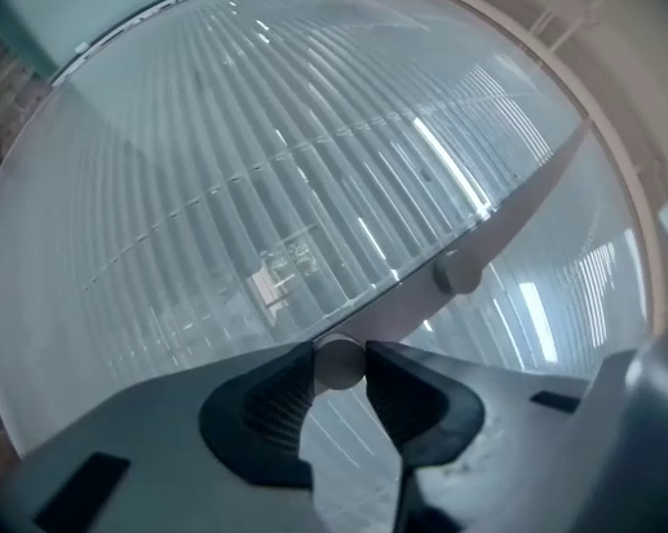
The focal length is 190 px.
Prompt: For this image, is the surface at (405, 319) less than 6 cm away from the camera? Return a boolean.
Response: false

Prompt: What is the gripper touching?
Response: a small round knob

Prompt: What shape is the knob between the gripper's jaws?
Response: round

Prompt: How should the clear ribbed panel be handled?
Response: Move it gently by its knob or edge, without pressing hard on the clear surface.

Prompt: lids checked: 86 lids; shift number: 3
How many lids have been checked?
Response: 86 lids

